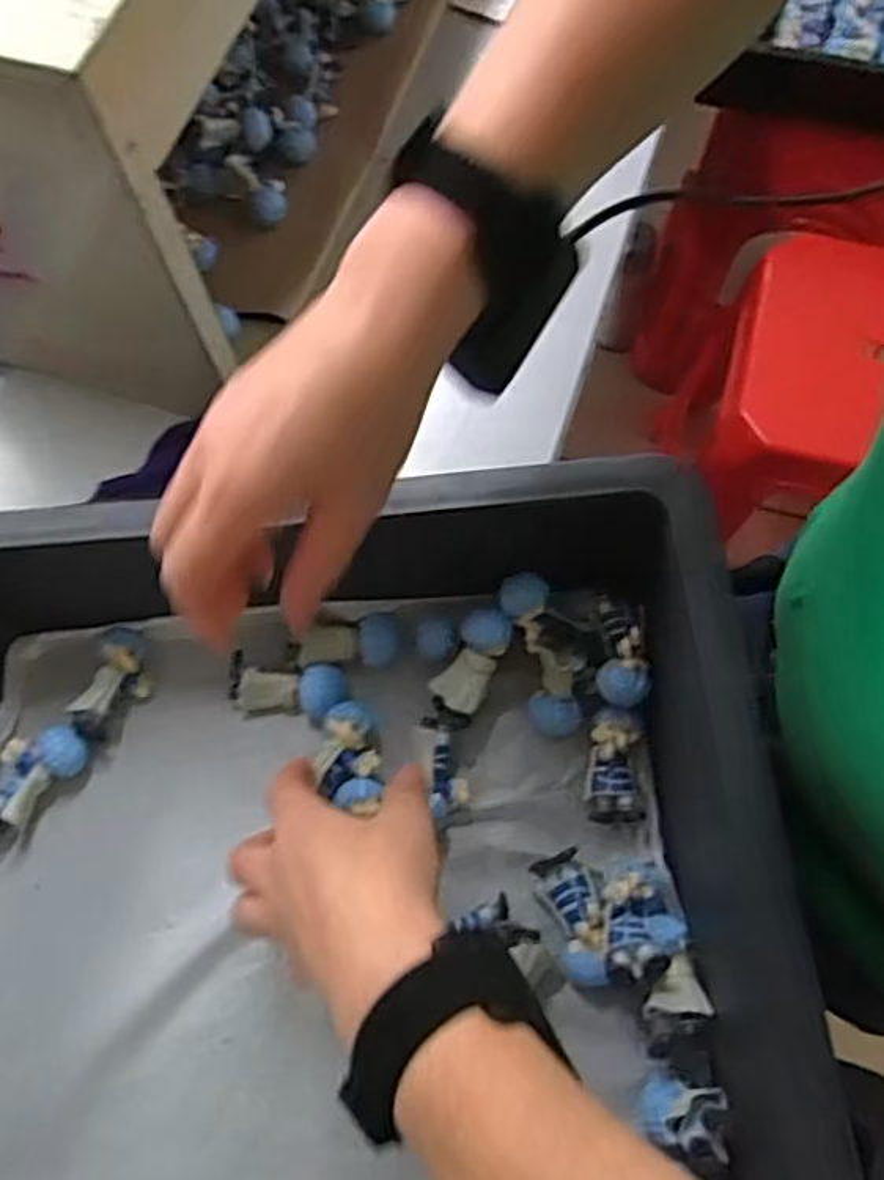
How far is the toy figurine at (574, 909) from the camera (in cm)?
42.7
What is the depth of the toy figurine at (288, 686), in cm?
48.7
